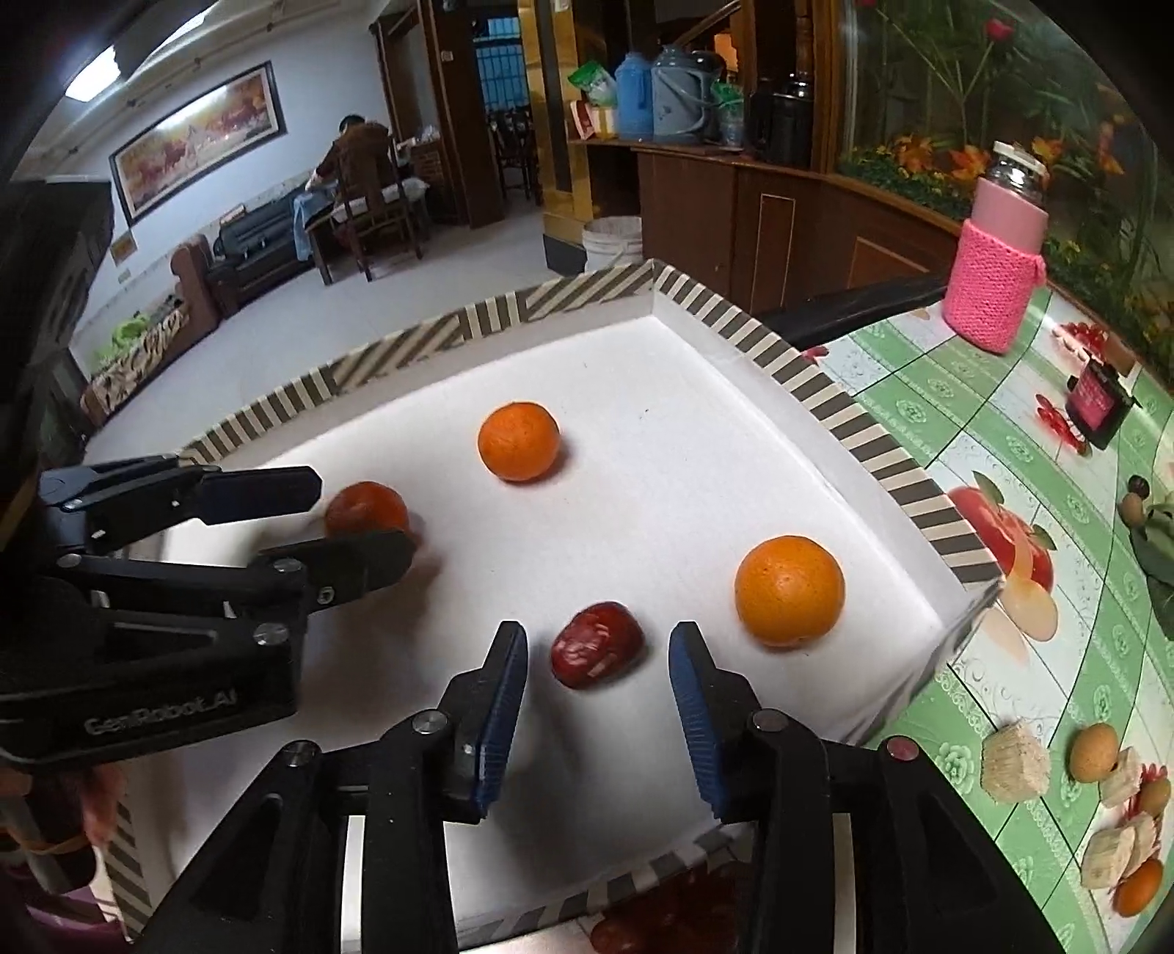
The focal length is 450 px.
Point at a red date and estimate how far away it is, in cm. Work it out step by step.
Position in the image: (601, 641)
Edges: (551, 665), (637, 622)
Size in pixels = sqrt((637 - 551)^2 + (665 - 622)^2) = 96 px
True size ≈ 2.7 cm
Distance = focal length * true size / size in pixels = 450 * 2.7 / 96 = 12.7 cm
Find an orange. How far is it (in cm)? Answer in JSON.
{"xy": [789, 584], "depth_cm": 11.5}
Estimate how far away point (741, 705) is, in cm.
8.2
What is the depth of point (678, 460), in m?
0.18
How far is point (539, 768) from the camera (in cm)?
11.6
